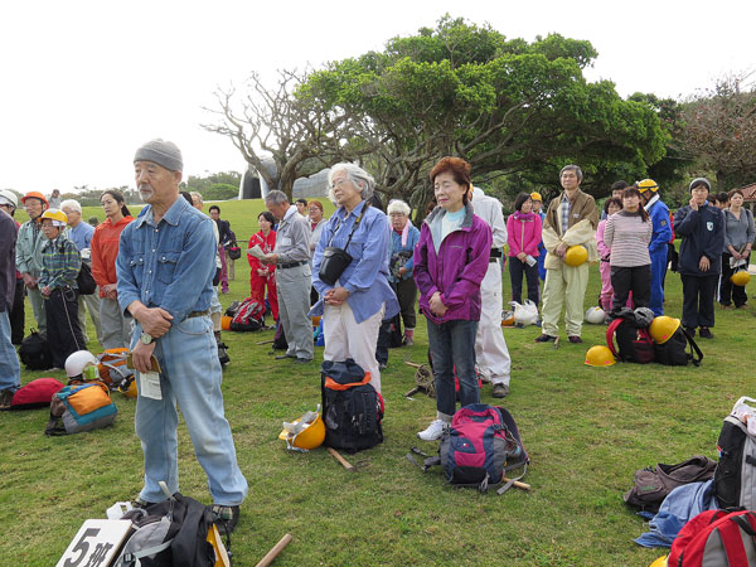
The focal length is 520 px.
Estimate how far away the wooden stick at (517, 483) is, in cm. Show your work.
Endpoints: (502, 480), (531, 487)
Physical size: about 19.6 cm
Apparent size = sqrt((531 - 502)^2 + (487 - 480)^2) = 30 px
Depth = focal length * physical size / apparent size = 520 * 19.6 / 30 = 339.7 cm
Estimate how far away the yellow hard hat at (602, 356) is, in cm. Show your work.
Endpoints: (585, 358), (615, 358)
Physical size: about 37.5 cm
Apparent size = 615 - 585 = 30 px
Depth = focal length * physical size / apparent size = 520 * 37.5 / 30 = 650.0 cm
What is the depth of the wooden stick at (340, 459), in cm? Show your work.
Endpoints: (327, 448), (353, 470)
Physical size: about 25.9 cm
Apparent size = sqrt((353 - 327)^2 + (470 - 448)^2) = 34 px
Depth = focal length * physical size / apparent size = 520 * 25.9 / 34 = 396.1 cm
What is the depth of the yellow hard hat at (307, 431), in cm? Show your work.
Endpoints: (278, 435), (325, 435)
Physical size: about 37.0 cm
Apparent size = 325 - 278 = 47 px
Depth = focal length * physical size / apparent size = 520 * 37.0 / 47 = 409.4 cm
